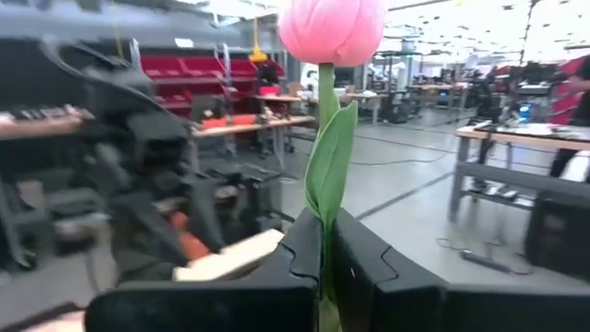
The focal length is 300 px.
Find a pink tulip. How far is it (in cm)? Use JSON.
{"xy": [330, 29], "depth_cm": 8.7}
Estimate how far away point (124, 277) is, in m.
0.428
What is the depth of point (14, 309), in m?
1.718
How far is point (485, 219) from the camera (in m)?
2.567
